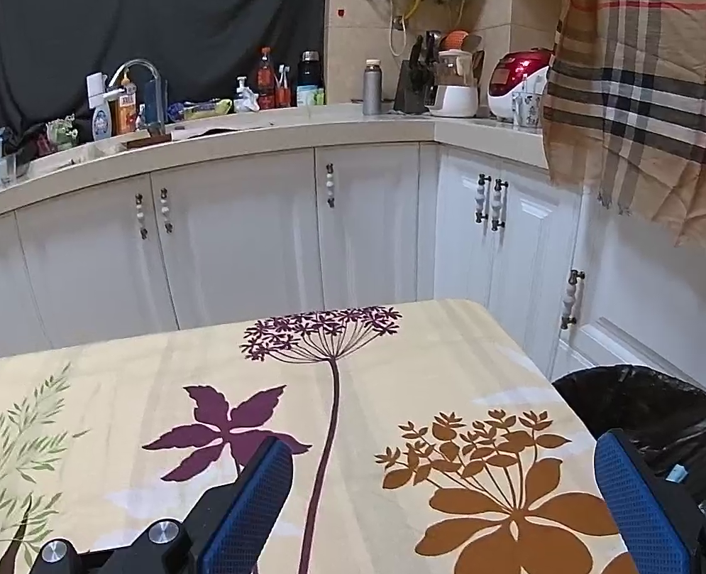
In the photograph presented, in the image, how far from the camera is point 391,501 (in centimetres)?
25.0

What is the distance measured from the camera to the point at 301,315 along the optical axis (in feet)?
1.574

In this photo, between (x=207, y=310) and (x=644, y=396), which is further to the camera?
(x=207, y=310)

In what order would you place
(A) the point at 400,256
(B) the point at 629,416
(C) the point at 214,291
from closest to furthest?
(B) the point at 629,416 < (C) the point at 214,291 < (A) the point at 400,256

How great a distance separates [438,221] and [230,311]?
0.653 meters

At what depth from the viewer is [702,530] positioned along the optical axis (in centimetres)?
5.4

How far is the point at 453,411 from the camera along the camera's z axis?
0.322m

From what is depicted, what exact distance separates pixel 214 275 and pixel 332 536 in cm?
101.8

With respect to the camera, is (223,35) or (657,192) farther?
(223,35)

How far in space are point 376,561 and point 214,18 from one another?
1754 mm

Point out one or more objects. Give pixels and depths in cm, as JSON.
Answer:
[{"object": "black-lined trash bin", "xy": [670, 417], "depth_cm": 41.9}, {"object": "floral tablecloth", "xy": [365, 417], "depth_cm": 32.6}]

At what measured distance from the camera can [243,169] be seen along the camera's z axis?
106.9 cm

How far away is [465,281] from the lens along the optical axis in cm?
114.0

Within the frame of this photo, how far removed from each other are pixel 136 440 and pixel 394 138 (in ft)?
3.280

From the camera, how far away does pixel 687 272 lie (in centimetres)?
46.7

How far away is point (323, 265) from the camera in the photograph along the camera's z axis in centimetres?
124.1

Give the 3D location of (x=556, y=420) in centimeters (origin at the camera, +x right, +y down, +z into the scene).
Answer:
(15.3, 10.2, 29.3)

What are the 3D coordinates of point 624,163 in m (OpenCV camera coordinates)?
(0.362, -0.181, 0.498)
